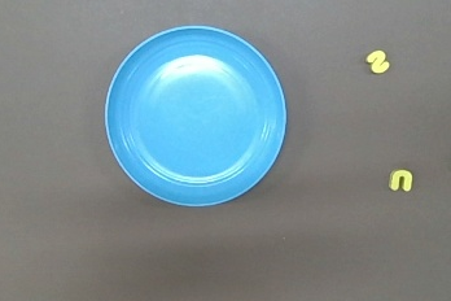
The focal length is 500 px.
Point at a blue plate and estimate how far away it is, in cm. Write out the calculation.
Position in the image: (195, 113)
Endpoints: (105, 116), (285, 116)
Size in the image = 285 − 105 = 180 px
True size ≈ 19.7 cm
Depth = focal length × true size ÷ size in the image = 500 × 19.7 ÷ 180 = 54.7 cm
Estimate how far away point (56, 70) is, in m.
0.567
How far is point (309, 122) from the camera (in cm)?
57.2
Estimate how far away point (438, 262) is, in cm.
59.5
